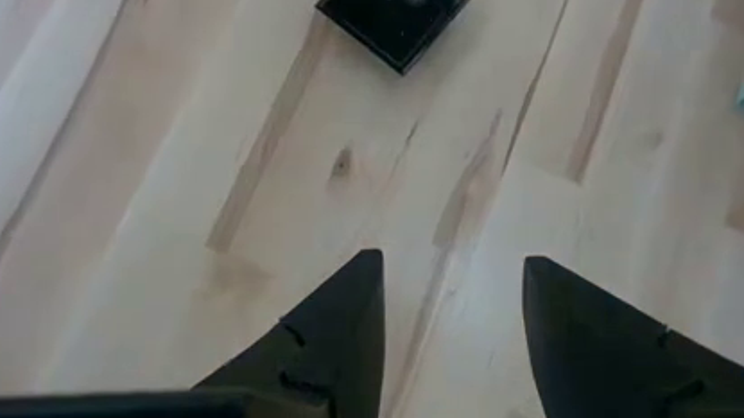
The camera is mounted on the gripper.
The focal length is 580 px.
<question>In a straight line, how far is the glossy black mini plate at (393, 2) from the fingertips, in centimetres?</question>
<answer>24.5</answer>
